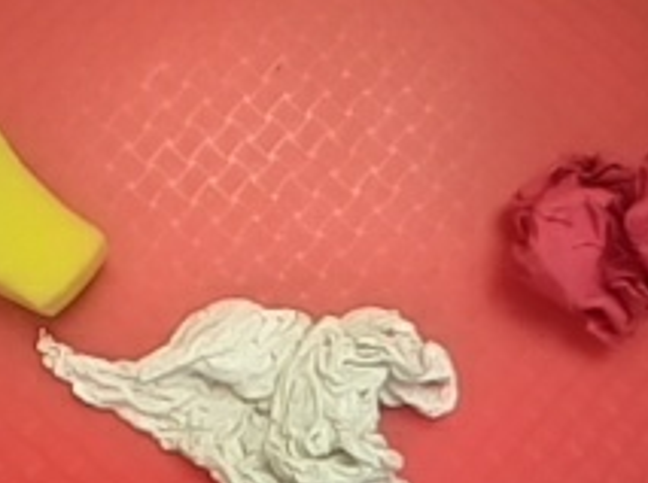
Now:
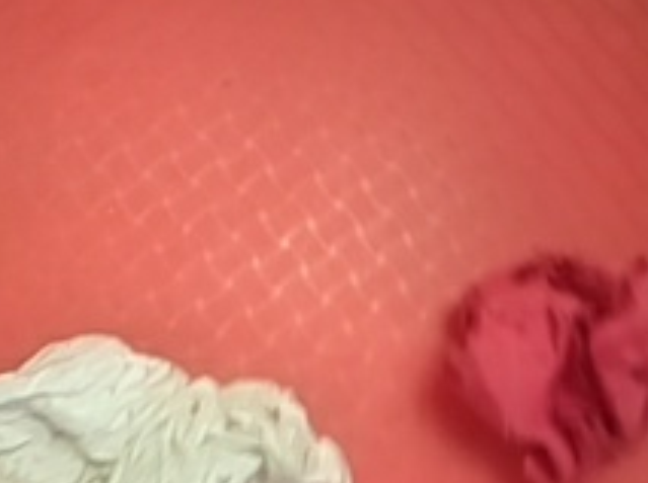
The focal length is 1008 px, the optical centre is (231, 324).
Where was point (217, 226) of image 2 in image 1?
[299, 188]
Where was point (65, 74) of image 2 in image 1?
[143, 88]
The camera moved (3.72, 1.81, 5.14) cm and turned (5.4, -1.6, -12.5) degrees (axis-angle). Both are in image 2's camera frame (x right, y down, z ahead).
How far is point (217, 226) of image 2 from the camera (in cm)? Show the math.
Same point in image 1: (299, 188)
Lens distortion: small
Without the rotation = (299, 188) rotated by (-5.4, 1.6, 12.5) degrees = (344, 304)
Shift in x = 344 - 217 = 127 px
Pixels from centre = 344 - 231 = 113 px
Depth = (focal length · move right - pixels from centre · move ahead) / shift = (1008 · 3.72 - 113 · 5.14) / 127 = (3749.76 - 580.82) / 127 = 3168.94 / 127 = 25.0 cm
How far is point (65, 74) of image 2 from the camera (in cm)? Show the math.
Same point in image 1: (143, 88)
Lens distortion: small
Without the rotation = (143, 88) rotated by (-5.4, 1.6, 12.5) degrees = (214, 176)
Shift in x = 214 - 65 = 149 px
Pixels from centre = 214 - 231 = -17 px
Depth = (focal length · move right - pixels from centre · move ahead) / shift = (1008 · 3.72 - (-17) · 5.14) / 149 = (3749.76 - (-87.38)) / 149 = 3837.14 / 149 = 25.8 cm
